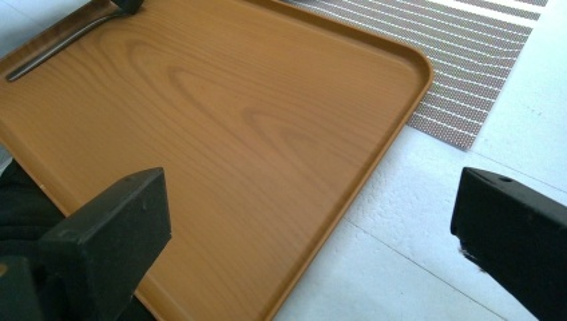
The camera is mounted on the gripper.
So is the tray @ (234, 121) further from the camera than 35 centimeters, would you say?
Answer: No
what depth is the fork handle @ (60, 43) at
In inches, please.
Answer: Roughly 12.6 inches from the viewpoint.
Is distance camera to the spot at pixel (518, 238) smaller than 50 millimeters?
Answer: No
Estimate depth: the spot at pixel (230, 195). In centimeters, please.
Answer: The spot at pixel (230, 195) sits about 20.3 centimeters away.
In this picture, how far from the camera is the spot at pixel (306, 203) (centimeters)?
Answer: The spot at pixel (306, 203) sits about 19.3 centimeters away.
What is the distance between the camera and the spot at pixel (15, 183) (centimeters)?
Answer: Around 23.4 centimeters.
